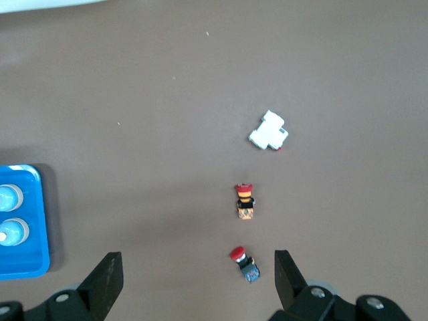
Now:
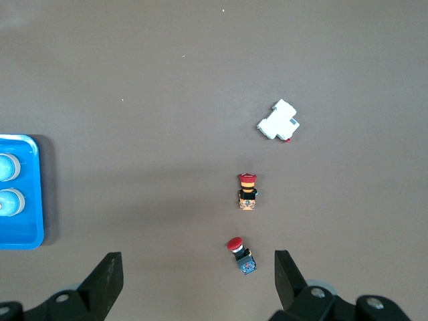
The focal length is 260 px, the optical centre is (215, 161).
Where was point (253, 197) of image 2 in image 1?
[251, 206]
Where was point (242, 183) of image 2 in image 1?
[239, 193]
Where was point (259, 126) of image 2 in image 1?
[250, 137]
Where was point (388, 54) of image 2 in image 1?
[363, 61]
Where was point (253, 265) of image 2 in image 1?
[257, 273]
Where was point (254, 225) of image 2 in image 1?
[254, 233]
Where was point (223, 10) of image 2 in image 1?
[207, 33]
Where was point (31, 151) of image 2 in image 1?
[33, 179]
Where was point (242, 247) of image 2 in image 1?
[245, 255]
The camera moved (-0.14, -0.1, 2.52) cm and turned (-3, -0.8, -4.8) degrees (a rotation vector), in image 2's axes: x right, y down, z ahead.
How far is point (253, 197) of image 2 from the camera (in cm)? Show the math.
Match in image 1: (251, 206)
Lens distortion: small
Corrected for the turn = (251, 206) rotated by (3, 0.8, 4.8) degrees = (251, 195)
Shift in x = 251 − 253 = -2 px, too small to triangulate
Depth ≈ 56.8 cm
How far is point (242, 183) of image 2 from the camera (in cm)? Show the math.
Match in image 1: (239, 193)
Lens distortion: small
Corrected for the turn = (239, 193) rotated by (3, 0.8, 4.8) degrees = (240, 181)
Shift in x = 240 − 242 = -2 px, too small to triangulate
Depth ≈ 56.7 cm
